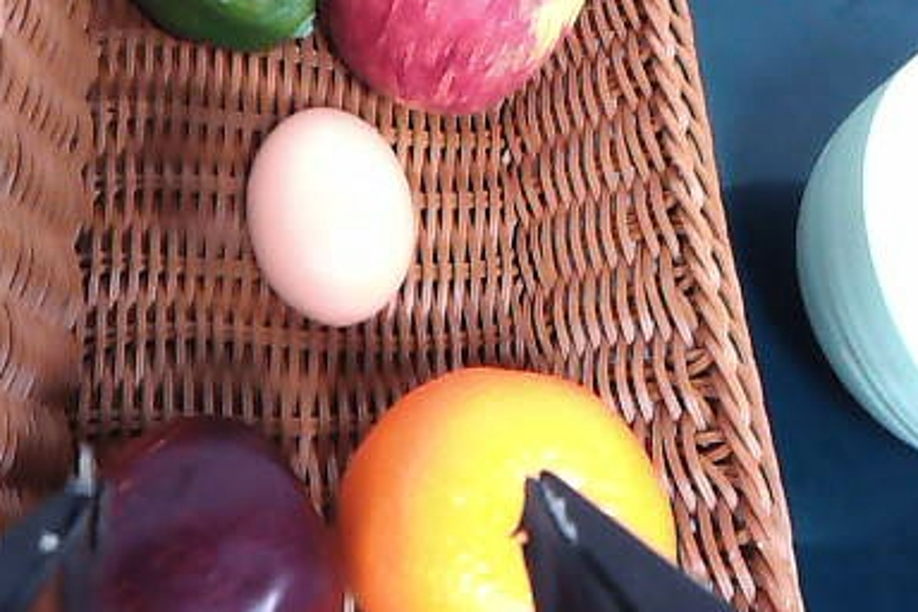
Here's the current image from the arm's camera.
**Check whether the width of the egg is under 3.2 inches. Write 1 for yes and 0 for no.**
1

**Let me check the distance from the basket seen at (99, 307) to the egg seen at (328, 190). (in inches)**
2.7

**How far away from the viewer does the egg sit? (in inches)**
10.9

